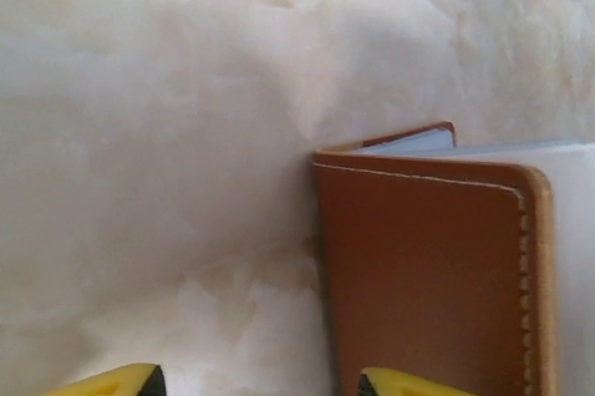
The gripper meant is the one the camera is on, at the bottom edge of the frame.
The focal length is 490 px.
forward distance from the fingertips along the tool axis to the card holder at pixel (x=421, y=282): 16 mm
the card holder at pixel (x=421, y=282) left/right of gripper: Right
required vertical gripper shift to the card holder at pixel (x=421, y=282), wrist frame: Up by 14 mm
